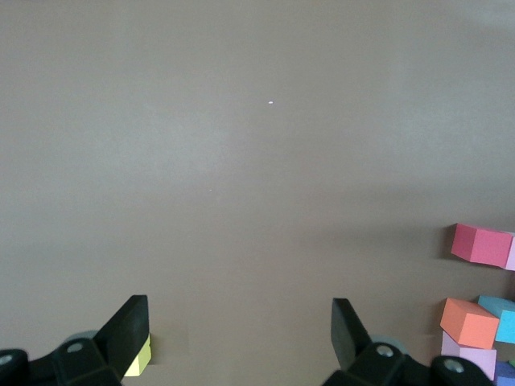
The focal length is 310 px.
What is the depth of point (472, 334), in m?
0.55
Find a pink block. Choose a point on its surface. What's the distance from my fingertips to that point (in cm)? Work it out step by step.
Where the fingertips would meet: at (240, 314), depth ≈ 16.4 cm
Pink block: at (476, 244), depth ≈ 53.6 cm
Ahead = object depth - fingertip depth = 53.6 - 16.4 = 37.2 cm
Right of the fingertips ≈ 38.6 cm
Down from the fingertips ≈ 2.2 cm
Distance = √(ahead² + right² + down²) = √(37.2² + 38.6² + 2.2²) = 53.7 cm
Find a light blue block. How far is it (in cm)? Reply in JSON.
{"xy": [501, 307], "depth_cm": 56.1}
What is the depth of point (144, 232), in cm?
62.8
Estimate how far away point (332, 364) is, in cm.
63.4
